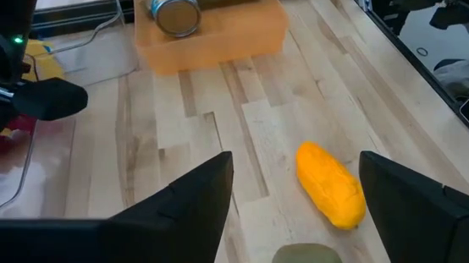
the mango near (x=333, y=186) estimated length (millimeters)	106
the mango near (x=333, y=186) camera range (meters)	0.31
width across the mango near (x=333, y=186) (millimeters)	57
